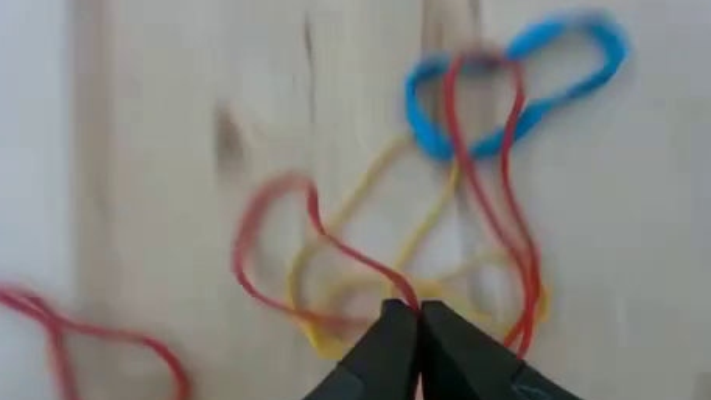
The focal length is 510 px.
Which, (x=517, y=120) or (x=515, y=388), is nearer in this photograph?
(x=515, y=388)

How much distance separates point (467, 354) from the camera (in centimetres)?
7.7

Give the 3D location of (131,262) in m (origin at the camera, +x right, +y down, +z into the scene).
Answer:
(-0.066, 0.019, 0.150)

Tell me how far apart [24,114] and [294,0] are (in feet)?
0.300

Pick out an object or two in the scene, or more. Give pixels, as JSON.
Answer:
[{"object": "red rubber band", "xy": [493, 182]}]

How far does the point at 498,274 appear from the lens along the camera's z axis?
148 millimetres

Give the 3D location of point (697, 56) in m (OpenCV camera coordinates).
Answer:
(0.112, -0.047, 0.163)

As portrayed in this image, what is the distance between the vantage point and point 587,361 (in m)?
0.142

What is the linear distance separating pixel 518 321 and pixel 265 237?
79mm

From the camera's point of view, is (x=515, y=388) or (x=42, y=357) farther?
(x=42, y=357)

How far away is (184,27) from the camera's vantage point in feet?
0.544

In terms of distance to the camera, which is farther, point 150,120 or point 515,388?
point 150,120

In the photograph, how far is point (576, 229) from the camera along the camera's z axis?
0.151 m

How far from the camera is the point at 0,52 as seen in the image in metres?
0.164

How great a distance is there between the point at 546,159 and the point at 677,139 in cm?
4.3

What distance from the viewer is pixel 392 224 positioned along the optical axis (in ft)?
0.496

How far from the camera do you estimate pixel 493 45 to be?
16.4cm

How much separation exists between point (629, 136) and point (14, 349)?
19.5 cm
